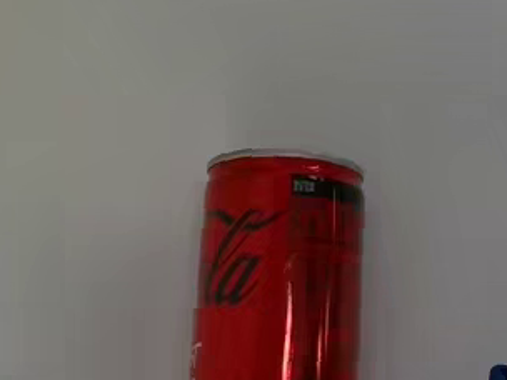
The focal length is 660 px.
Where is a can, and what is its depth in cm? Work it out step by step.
Pixel: (276, 327)
Endpoints: (193, 332), (360, 340)
Span in the image = sqrt((360 - 193)^2 + (340 - 332)^2) = 167 px
Physical span: about 5.1 cm
Distance from the camera = focal length * physical span / span in the image = 660 * 5.1 / 167 = 20.2 cm
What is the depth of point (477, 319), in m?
0.22
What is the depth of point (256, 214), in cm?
19.5
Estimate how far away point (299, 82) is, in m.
0.25
